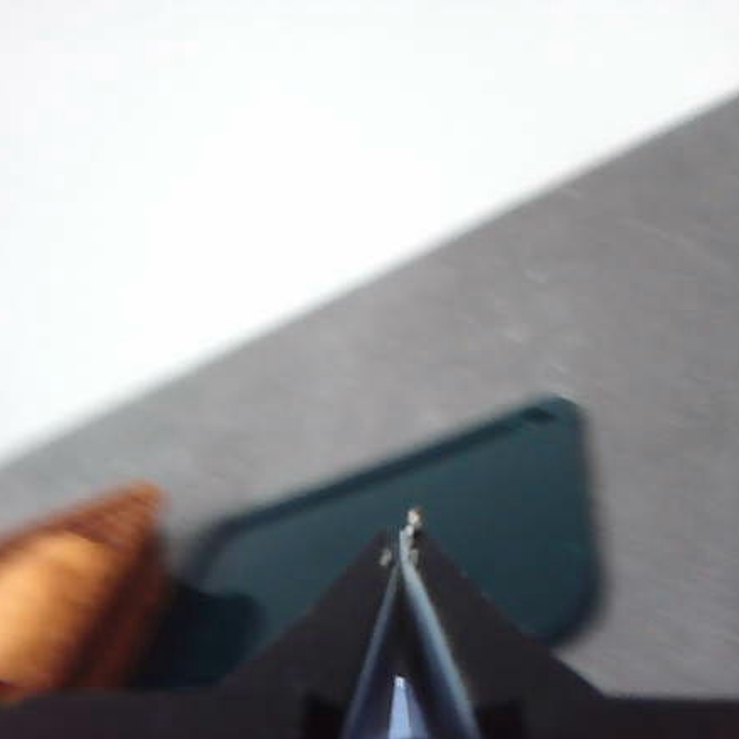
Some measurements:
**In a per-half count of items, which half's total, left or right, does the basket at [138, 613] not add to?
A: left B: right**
B

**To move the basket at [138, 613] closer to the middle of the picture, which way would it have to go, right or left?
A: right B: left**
A

